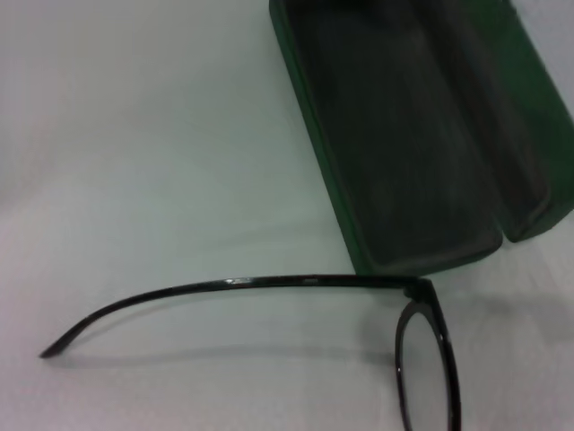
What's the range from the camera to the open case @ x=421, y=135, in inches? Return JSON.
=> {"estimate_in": 10.3}
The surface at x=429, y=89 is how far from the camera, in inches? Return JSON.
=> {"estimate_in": 10.3}
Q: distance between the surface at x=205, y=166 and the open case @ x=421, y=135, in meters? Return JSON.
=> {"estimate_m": 0.104}
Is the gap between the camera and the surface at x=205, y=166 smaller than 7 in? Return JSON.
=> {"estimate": false}
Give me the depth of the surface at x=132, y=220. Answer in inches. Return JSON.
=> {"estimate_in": 9.2}
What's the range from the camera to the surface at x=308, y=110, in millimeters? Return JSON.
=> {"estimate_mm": 258}
